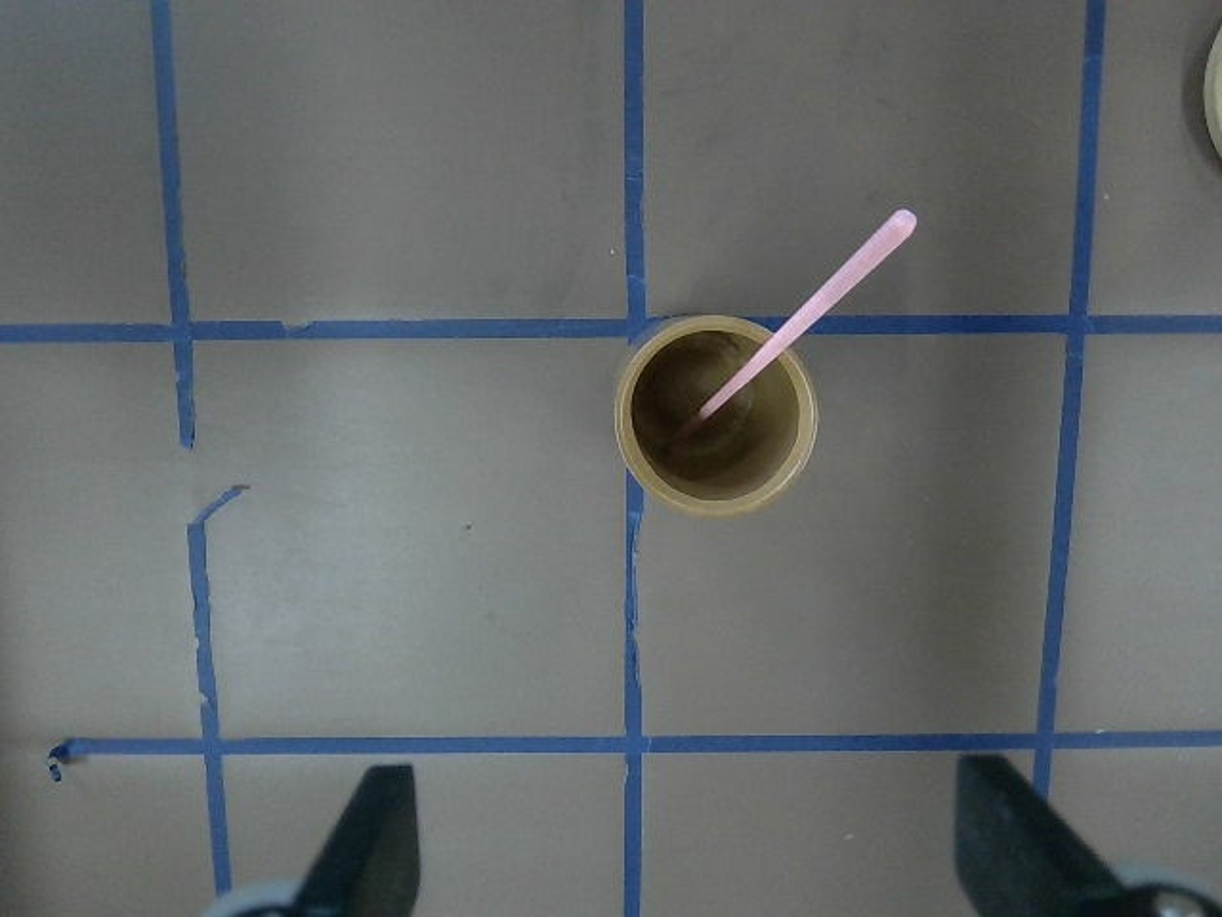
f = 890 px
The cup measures 81 mm across.
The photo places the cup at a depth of 435 mm.
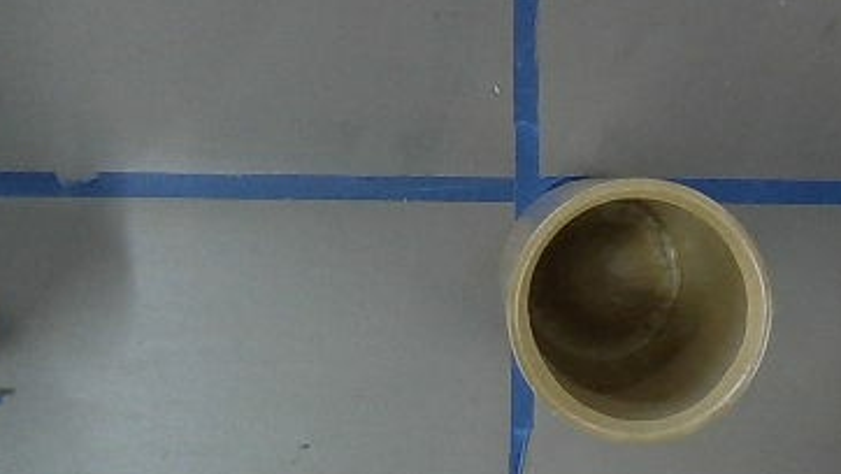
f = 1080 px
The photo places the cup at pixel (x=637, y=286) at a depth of 445 mm.
